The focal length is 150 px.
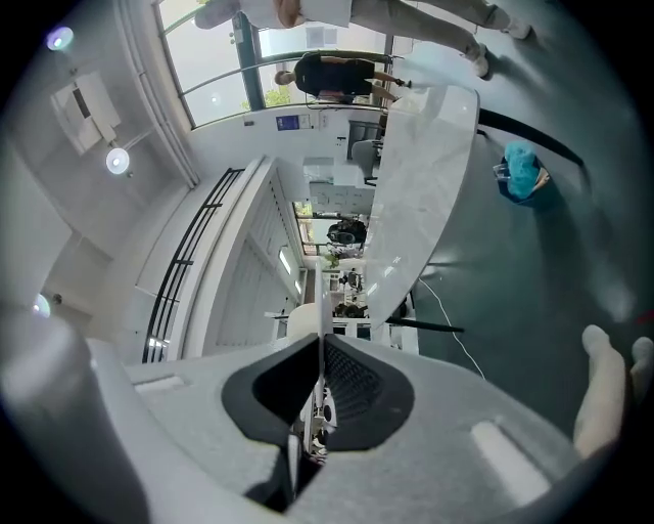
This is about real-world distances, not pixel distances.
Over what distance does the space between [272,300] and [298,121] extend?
4404 mm

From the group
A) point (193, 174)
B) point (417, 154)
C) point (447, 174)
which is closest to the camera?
point (447, 174)

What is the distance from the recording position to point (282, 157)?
3.09 metres

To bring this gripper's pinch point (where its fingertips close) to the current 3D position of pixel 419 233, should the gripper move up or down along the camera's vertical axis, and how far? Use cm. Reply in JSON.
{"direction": "up", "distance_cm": 13.8}

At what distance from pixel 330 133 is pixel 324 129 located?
0.490 ft

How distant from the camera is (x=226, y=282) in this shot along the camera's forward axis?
1.86 m

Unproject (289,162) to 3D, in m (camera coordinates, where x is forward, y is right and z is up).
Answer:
(3.205, -0.807, 2.326)

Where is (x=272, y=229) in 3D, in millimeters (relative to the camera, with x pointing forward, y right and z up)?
(4065, -1423, 872)

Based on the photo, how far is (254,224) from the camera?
3.09 metres

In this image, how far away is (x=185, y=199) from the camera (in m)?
3.05

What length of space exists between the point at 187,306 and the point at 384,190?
2265 millimetres

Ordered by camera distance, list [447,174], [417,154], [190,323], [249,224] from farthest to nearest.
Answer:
[249,224], [190,323], [417,154], [447,174]

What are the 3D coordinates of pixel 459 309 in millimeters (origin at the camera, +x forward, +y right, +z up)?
(901, 1003, -357)

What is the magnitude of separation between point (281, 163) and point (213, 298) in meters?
3.23

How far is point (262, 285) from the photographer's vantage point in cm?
356.1

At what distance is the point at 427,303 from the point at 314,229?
482.2 cm

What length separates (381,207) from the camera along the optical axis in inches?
32.06

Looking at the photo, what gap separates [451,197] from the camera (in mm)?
273

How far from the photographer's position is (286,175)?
3528mm

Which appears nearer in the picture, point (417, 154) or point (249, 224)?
point (417, 154)

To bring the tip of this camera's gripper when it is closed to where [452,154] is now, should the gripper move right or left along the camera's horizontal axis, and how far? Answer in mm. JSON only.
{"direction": "right", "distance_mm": 292}

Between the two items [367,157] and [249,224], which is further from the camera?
[249,224]

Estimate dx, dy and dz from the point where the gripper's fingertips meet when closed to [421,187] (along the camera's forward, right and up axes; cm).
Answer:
(29.2, 30.4, 27.8)

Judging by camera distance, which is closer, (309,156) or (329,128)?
(329,128)

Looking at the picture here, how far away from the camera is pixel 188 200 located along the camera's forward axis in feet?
9.89

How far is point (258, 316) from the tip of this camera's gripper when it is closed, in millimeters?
3784

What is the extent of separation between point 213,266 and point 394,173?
2.21 metres
